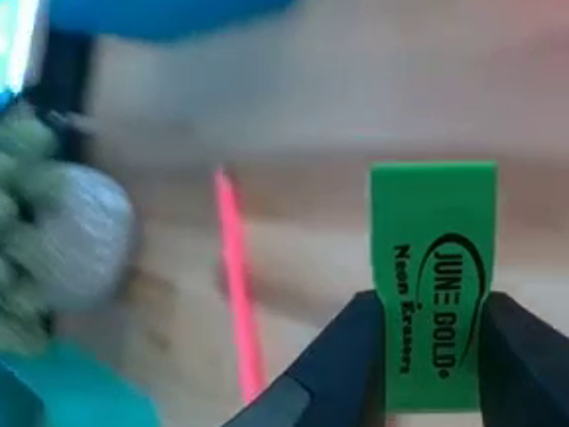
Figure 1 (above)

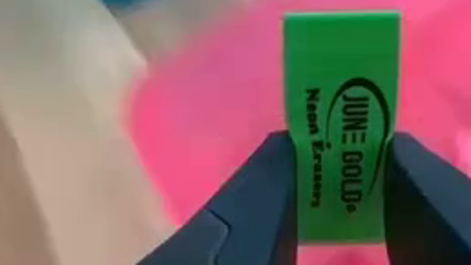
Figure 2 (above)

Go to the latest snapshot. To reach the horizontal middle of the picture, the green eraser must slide left.
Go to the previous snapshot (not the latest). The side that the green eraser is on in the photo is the right.
